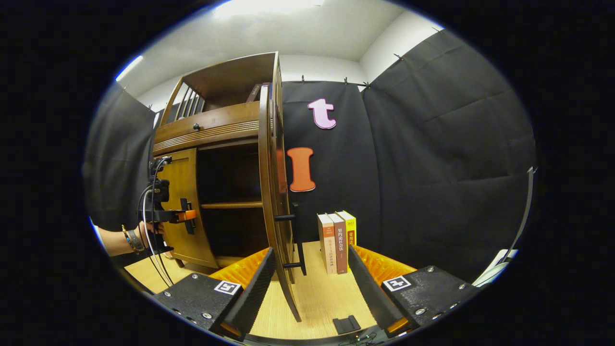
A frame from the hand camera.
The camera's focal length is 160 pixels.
does the wooden table @ (x=322, y=293) sit further than 0.6 metres away from the lens
No.
What distance is the point at (x=374, y=166) from the camera at? Use m. Tell me briefly.
The depth of the point at (x=374, y=166) is 0.849 metres.
How far does the camera sit from the point at (x=377, y=137)? Use m. Tell me briefly.
From the lens, the point at (x=377, y=137) is about 0.862 metres away.
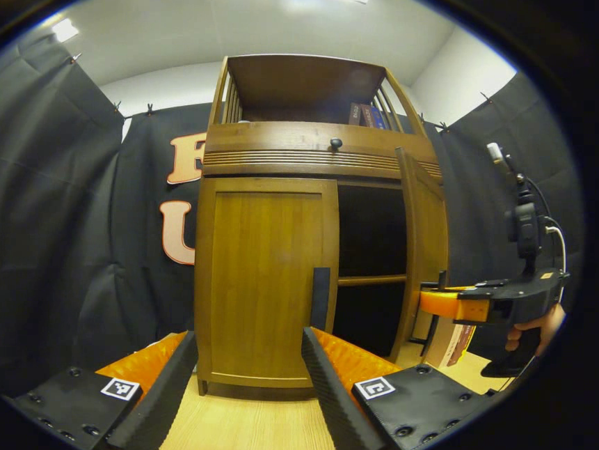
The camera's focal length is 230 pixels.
does the point at (x=330, y=106) sit further than 0.4 metres away from the lens
Yes.
What distance is the shoe cabinet @ (x=291, y=159) from the camera at? Use m. Tell me briefly.
The depth of the shoe cabinet @ (x=291, y=159) is 0.447 metres.
How far does the camera sit from the shelf @ (x=371, y=280)? Use m. Tell me briefly.
From the lens, the shelf @ (x=371, y=280) is about 0.440 metres away.
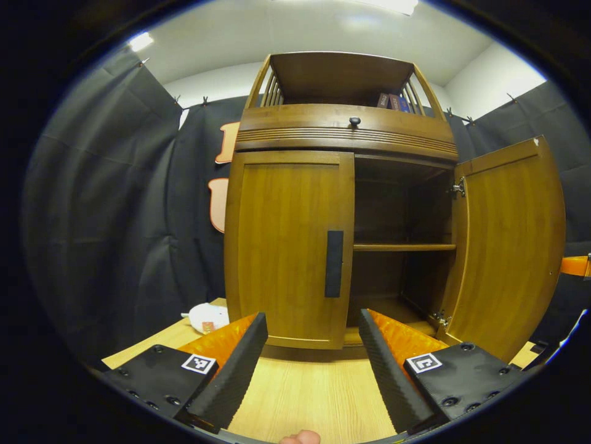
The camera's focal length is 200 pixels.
does the point at (x=236, y=223) sit further than 0.6 metres away from the lens
No.
What distance is the shoe cabinet @ (x=344, y=203) from the camera at? Use m. Tell me briefly.
The depth of the shoe cabinet @ (x=344, y=203) is 0.403 metres.
How far does the camera sit from the point at (x=354, y=235)? Use m. Tell me briefly.
From the lens, the point at (x=354, y=235) is about 0.740 metres away.
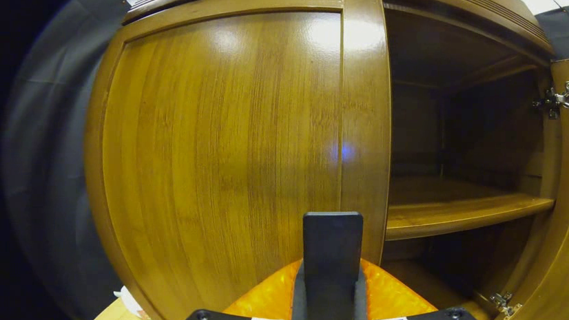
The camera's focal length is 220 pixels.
does the point at (x=455, y=111) sit further than 0.28 metres away from the lens
Yes.
What distance is the shelf @ (x=460, y=206) from the camera at? Use m. Tell me briefly.
The depth of the shelf @ (x=460, y=206) is 0.177 metres.
How far does the camera sit from the point at (x=423, y=142)? Use m. Tell me briefly.
From the lens, the point at (x=423, y=142) is about 0.456 metres away.
